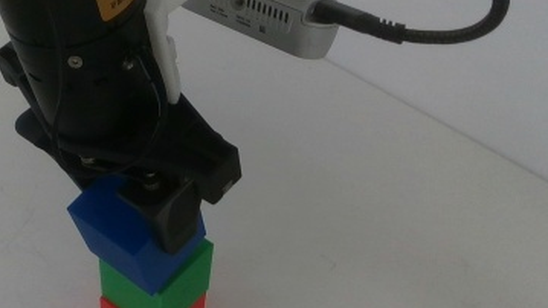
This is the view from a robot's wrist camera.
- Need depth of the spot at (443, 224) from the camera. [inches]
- about 23.3 in
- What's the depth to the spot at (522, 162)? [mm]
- about 667 mm
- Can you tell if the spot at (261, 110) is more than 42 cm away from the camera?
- yes
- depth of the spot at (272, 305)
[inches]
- about 20.0 in
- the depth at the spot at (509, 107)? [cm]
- about 64.3 cm
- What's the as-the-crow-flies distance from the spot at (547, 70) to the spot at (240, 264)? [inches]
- about 11.8 in
